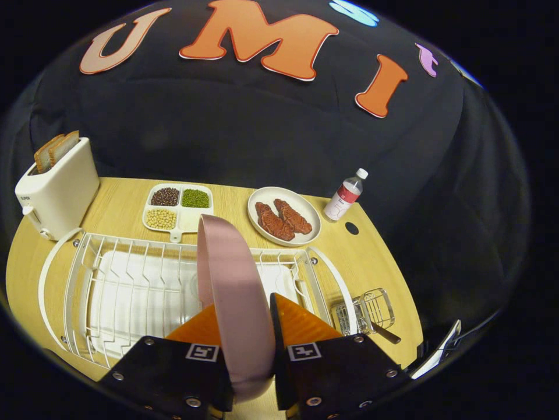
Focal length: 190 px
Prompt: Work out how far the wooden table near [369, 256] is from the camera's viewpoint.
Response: 49.8 centimetres

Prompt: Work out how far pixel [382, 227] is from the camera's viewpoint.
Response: 83.2 centimetres

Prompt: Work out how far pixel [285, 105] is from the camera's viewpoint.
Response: 45.1 centimetres

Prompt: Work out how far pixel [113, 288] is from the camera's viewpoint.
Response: 18.6 centimetres

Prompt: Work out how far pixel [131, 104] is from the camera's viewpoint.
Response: 31.7 centimetres

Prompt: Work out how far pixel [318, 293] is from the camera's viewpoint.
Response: 26.7 centimetres

